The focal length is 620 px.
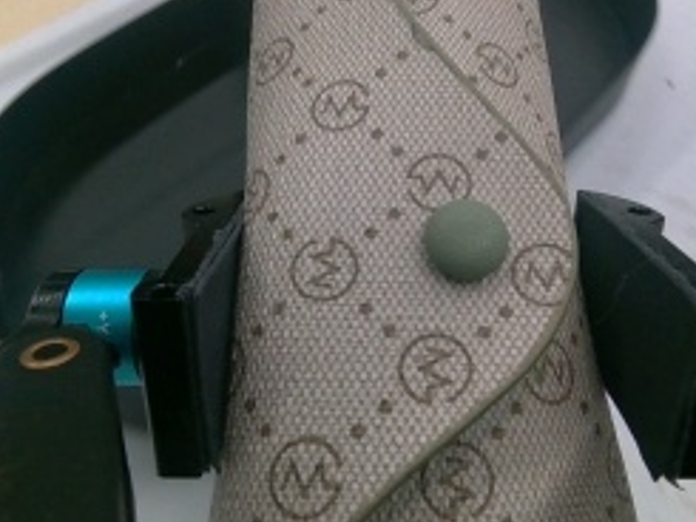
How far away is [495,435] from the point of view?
82mm

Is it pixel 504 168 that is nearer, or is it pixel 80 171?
pixel 504 168

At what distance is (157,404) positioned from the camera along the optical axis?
0.263 ft

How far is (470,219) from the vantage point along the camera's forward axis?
87 mm

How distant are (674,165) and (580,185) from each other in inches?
1.63

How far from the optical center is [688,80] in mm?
262

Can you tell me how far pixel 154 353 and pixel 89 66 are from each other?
184 mm

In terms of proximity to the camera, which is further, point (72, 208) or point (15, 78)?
point (15, 78)

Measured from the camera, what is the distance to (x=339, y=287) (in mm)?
89

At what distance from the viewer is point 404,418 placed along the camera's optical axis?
8.1 cm

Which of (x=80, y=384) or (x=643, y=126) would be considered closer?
(x=80, y=384)

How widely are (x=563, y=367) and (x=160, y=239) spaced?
164 millimetres

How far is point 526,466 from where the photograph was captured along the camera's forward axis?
0.081 m

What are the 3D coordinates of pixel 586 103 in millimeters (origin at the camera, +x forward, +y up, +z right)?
(249, 65, 98)

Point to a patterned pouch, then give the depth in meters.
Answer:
(413,276), 0.088 meters

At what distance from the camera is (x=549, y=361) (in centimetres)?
8.7

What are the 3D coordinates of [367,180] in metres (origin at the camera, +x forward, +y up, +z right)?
(0.095, 0.013, 0.003)

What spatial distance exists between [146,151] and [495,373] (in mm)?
193
